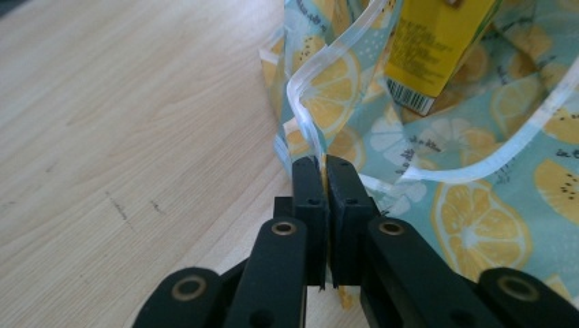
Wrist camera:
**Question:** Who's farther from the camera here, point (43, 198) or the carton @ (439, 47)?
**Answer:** point (43, 198)

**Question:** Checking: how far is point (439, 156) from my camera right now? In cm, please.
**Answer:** about 20.1 centimetres

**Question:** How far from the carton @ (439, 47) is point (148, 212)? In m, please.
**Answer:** about 0.216 metres

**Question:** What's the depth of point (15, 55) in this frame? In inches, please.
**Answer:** about 11.6 inches

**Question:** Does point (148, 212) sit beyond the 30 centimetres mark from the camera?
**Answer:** nope

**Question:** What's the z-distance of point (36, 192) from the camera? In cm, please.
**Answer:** about 22.7 centimetres

